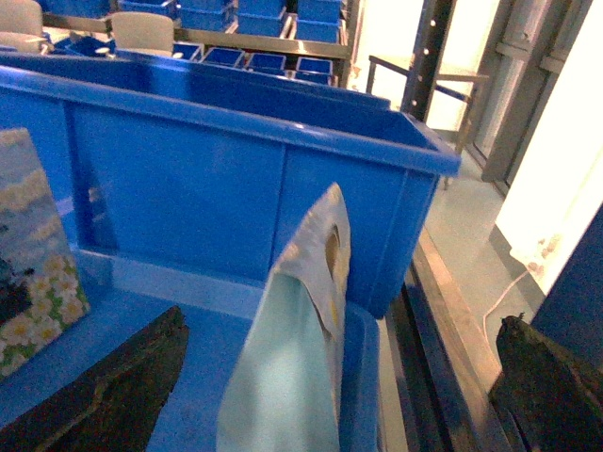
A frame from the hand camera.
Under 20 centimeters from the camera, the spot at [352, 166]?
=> no
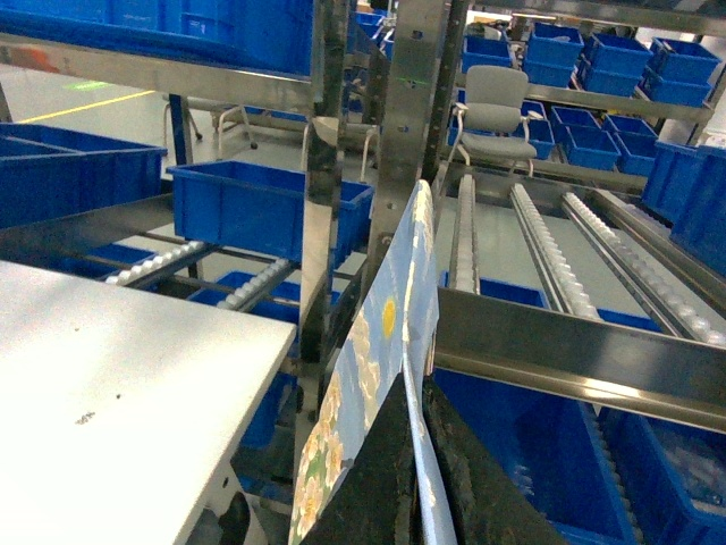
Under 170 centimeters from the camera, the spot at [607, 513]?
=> yes
